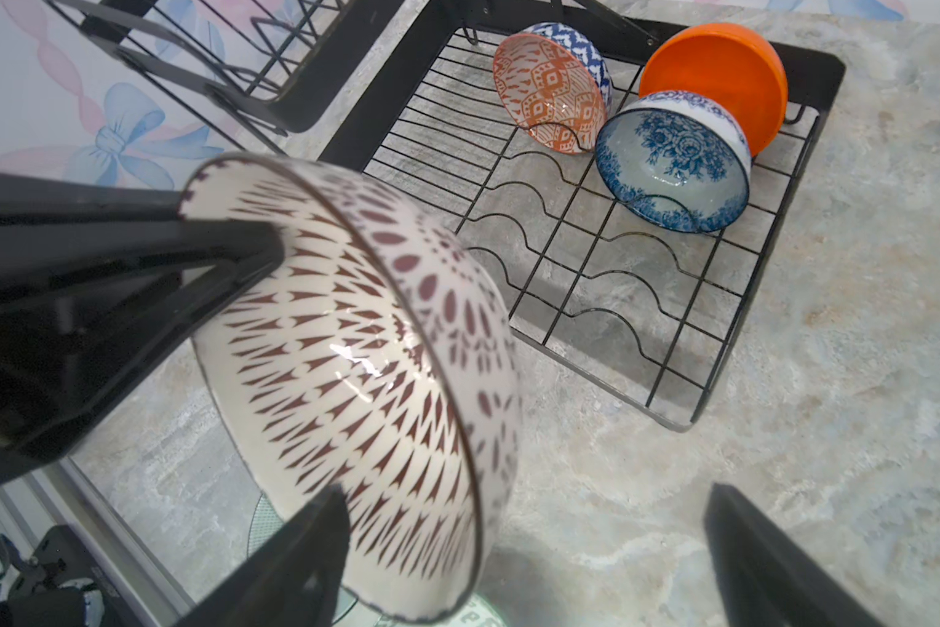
Input: In a list sorted by increasing x-coordinate, would an object exactly at the image centre come after or before the plain orange bowl near column 717, row 62?
Output: before
Input: If a grasp were aimed at the exact centre of this view, on which side of the gripper would the plain orange bowl near column 717, row 62 be, left or right?
Output: right
